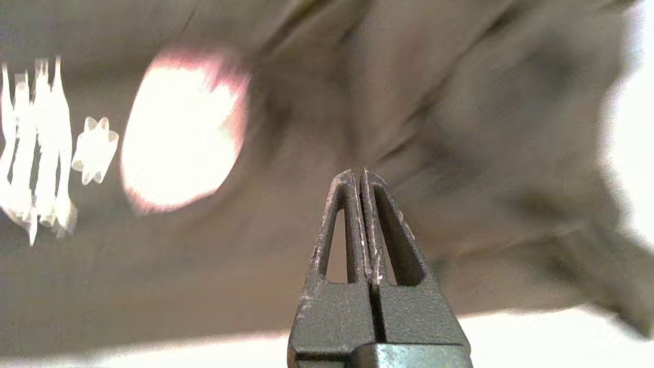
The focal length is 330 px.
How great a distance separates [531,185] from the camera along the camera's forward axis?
0.190 meters

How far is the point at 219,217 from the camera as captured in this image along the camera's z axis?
0.206 metres

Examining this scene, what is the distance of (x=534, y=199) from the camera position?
189 mm

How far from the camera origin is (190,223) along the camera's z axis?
8.15 inches
